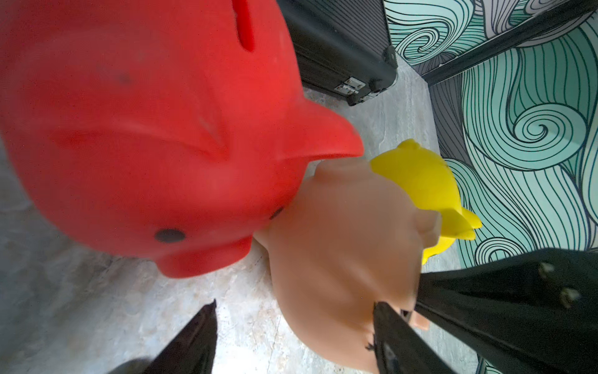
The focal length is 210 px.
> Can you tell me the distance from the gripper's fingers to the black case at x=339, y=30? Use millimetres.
Distance is 199 millimetres.
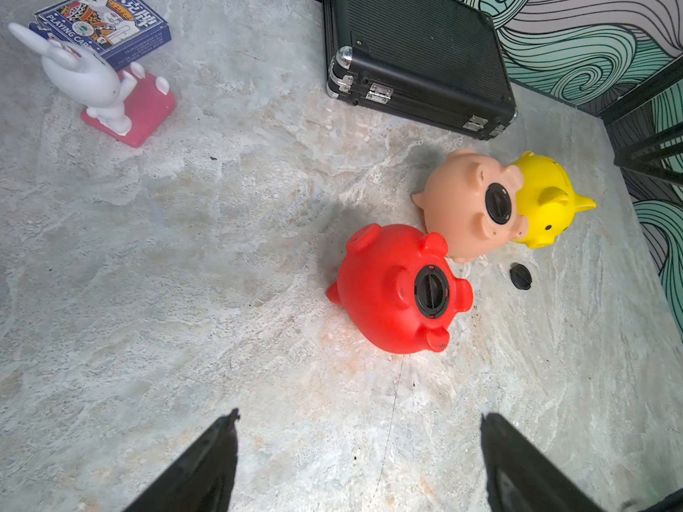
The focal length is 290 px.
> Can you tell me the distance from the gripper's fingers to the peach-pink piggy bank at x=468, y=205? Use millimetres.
Distance is 262 millimetres.
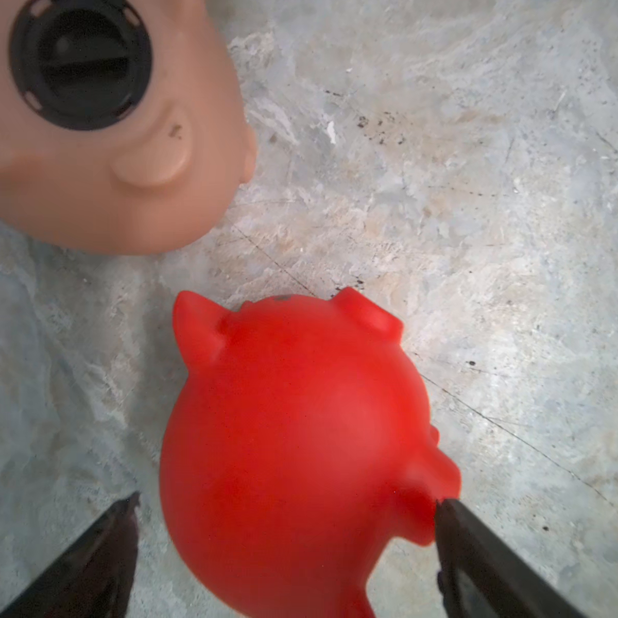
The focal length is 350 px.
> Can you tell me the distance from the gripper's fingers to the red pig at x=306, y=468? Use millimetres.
Distance is 19 millimetres.
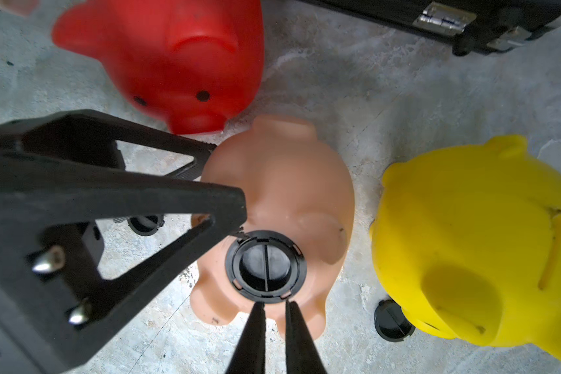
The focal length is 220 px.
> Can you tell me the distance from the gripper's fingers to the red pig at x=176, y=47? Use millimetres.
Distance is 123 millimetres.
